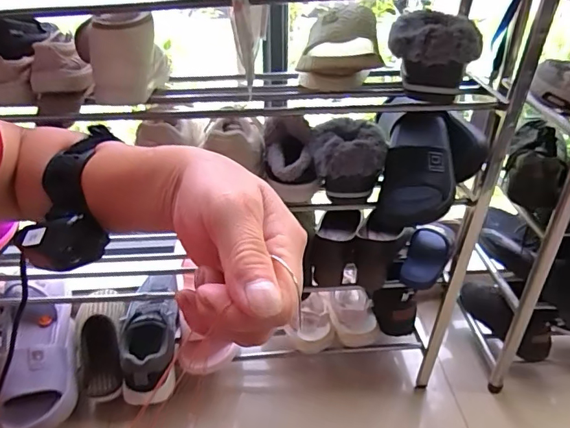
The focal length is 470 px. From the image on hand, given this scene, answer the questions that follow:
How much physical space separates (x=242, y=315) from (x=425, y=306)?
93.3 cm

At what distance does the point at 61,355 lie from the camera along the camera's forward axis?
80.2cm

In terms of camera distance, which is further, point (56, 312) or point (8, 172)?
point (56, 312)

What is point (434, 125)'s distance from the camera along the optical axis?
0.76m

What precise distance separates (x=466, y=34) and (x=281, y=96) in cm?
25.0

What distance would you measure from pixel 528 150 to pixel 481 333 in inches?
16.48

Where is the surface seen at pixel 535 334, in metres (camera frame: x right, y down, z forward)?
(0.437, 0.210, 0.820)

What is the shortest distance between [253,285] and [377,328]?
71.1 cm

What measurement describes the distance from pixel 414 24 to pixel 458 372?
648mm

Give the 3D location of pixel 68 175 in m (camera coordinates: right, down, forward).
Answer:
(-0.149, -0.027, 0.325)

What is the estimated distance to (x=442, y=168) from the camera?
0.65 metres

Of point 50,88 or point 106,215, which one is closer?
point 106,215

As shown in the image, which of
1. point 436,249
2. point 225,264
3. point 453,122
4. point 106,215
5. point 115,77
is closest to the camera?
point 225,264

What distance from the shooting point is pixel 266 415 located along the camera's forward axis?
33.86 inches

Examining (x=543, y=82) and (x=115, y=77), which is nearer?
(x=115, y=77)

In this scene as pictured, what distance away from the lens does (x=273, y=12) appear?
28.80 inches

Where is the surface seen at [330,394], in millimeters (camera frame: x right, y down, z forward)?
(84, 337, 879)

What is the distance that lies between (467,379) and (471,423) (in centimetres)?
8.5

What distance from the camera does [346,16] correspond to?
0.63 metres

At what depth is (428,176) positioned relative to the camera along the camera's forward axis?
64.0cm

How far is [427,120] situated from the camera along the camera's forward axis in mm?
763

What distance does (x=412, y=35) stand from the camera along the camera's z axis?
1.996 feet

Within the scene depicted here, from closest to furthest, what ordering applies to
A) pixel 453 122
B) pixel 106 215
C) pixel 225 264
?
pixel 225 264
pixel 106 215
pixel 453 122
